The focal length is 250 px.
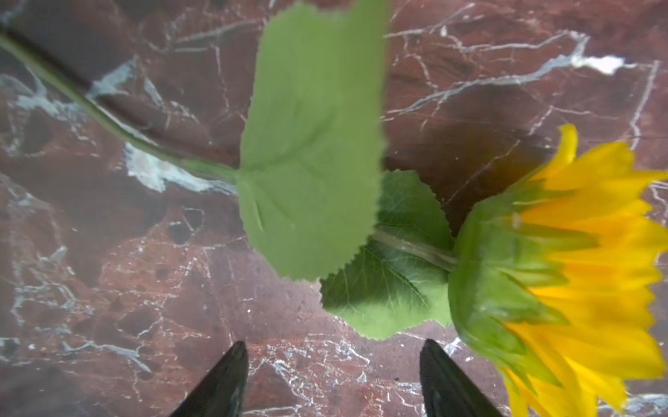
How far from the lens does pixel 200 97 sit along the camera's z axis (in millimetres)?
110

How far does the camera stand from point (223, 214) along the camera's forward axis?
0.414 feet

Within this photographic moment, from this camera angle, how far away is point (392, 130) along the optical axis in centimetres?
11.2

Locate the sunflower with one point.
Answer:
(559, 276)

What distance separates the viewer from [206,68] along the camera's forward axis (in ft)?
0.347

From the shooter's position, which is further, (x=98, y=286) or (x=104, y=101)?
(x=98, y=286)

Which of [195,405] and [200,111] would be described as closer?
[195,405]

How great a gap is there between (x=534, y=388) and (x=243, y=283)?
133 mm

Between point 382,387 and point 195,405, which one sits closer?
point 195,405

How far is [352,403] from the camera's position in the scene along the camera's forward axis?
0.166m

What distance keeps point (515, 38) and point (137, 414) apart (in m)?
0.297

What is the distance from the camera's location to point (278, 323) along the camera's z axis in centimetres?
14.7

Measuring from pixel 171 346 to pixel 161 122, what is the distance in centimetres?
12.5

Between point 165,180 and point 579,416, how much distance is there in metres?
0.182

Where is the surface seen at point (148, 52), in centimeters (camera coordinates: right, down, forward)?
(-7.8, -6.1, 10.5)

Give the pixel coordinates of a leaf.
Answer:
[310,141]

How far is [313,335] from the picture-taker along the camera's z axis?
0.149 metres

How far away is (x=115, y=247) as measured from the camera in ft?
0.438

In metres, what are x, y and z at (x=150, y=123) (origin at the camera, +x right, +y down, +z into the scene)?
(-0.083, -0.036, 0.113)
